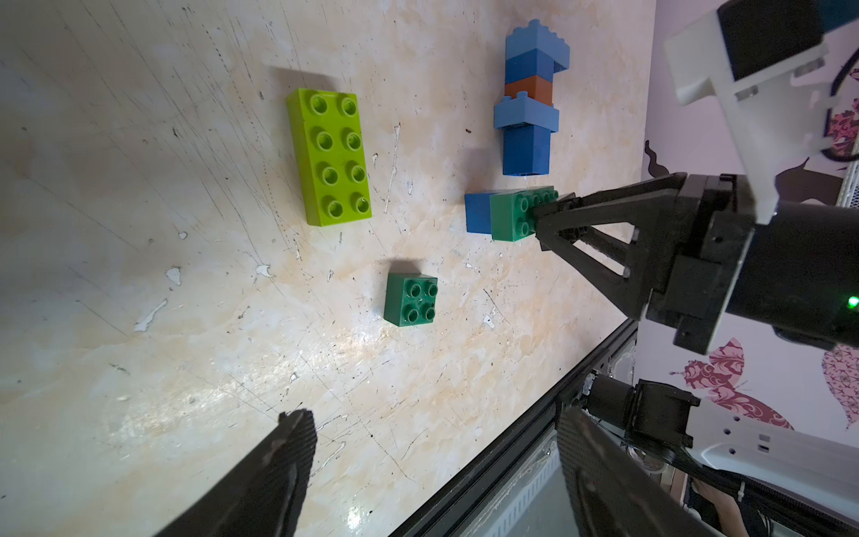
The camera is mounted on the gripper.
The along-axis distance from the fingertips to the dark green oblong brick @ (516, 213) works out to 5.5 inches.
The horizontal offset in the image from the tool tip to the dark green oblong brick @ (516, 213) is 2.3 inches to the right.
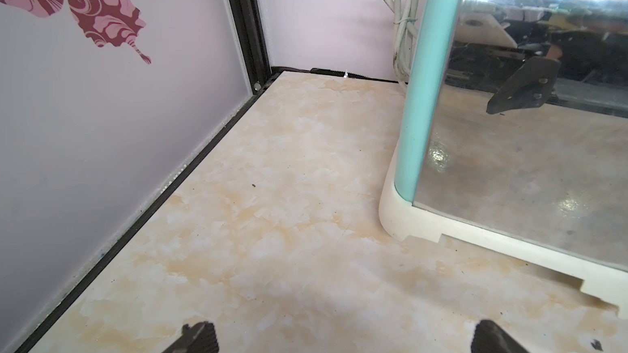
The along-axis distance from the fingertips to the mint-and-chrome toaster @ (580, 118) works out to 2.4 inches.
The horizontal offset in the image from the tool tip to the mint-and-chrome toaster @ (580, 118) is 4.3 inches to the right.
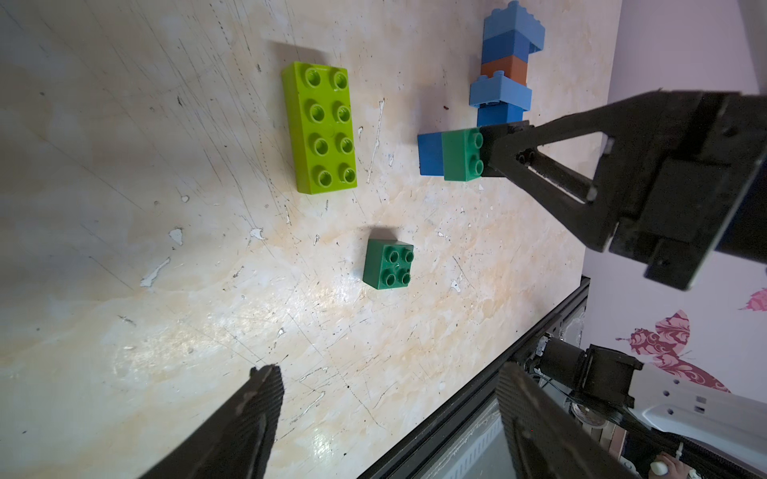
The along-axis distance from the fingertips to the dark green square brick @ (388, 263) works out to 4.0 inches.
